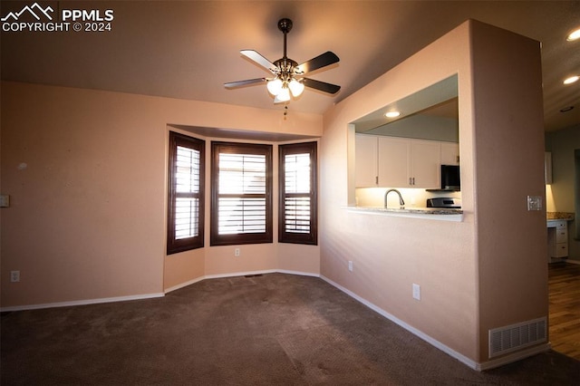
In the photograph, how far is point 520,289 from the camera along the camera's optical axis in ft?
6.97

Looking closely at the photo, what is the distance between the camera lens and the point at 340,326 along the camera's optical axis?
262 cm

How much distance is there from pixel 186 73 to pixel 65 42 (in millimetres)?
1036

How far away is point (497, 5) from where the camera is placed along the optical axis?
1.95 m

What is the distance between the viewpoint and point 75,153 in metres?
3.22

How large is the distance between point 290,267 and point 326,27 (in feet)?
11.7

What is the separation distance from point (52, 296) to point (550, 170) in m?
8.80

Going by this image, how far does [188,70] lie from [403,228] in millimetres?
2844

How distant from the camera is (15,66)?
8.96ft

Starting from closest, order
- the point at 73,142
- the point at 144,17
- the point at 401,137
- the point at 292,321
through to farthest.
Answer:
the point at 144,17 → the point at 292,321 → the point at 73,142 → the point at 401,137

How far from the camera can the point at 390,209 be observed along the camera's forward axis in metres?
2.72

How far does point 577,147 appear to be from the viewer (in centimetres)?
512

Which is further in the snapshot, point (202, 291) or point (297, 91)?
point (202, 291)

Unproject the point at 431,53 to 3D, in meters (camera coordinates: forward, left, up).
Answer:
(2.32, -1.26, 1.24)

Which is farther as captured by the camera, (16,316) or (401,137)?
(401,137)

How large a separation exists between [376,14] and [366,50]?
0.48 meters

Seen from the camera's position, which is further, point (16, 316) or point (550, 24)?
point (16, 316)

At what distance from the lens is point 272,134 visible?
418cm

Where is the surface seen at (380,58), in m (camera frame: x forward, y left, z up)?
(2.62, -0.91, 1.35)

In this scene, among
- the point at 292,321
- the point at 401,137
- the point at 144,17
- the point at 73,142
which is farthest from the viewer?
the point at 401,137

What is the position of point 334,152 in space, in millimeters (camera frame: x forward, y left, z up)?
(3926, -674, 606)

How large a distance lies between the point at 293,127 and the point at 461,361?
3.43m

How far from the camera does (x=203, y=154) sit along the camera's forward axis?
4246 mm
